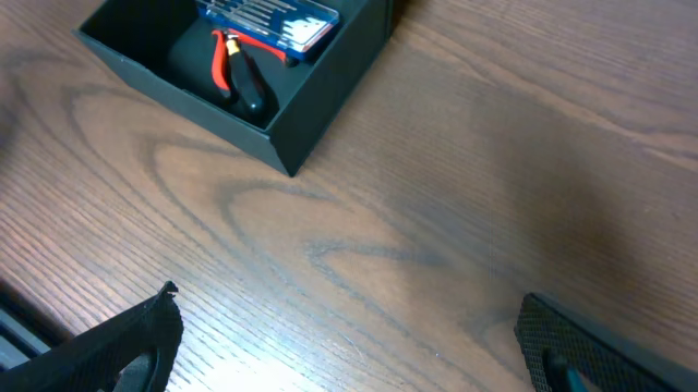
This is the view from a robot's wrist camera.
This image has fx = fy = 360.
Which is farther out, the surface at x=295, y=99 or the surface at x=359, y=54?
The surface at x=359, y=54.

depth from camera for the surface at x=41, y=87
14.3 in.

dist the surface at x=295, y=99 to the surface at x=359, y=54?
3.8 in.

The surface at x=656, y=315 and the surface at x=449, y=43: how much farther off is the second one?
3.6 in.

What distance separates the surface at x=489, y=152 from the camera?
12.5 in.

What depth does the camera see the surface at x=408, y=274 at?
11.3 in.

